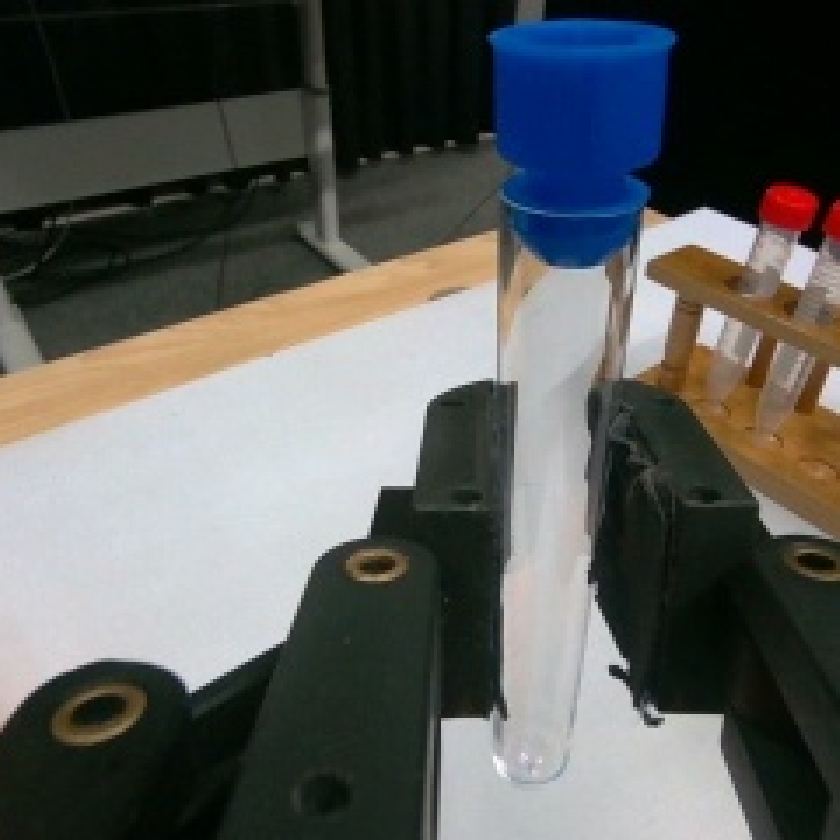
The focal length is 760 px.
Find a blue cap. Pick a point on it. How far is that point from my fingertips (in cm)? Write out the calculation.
Where the fingertips would meet: pixel (544, 472), depth ≈ 11.4 cm
Blue cap: pixel (579, 68), depth ≈ 5.4 cm
Ahead = object depth - fingertip depth = 5.4 - 11.4 = -6.0 cm
Right of the fingertips ≈ -0.3 cm
Down from the fingertips ≈ -3.2 cm
Total distance = √(ahead² + right² + down²) = √((-6.0)² + (-0.3)² + (-3.2)²) = 6.8 cm
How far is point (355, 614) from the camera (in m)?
0.064
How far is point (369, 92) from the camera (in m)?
2.276
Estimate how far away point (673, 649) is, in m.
0.079
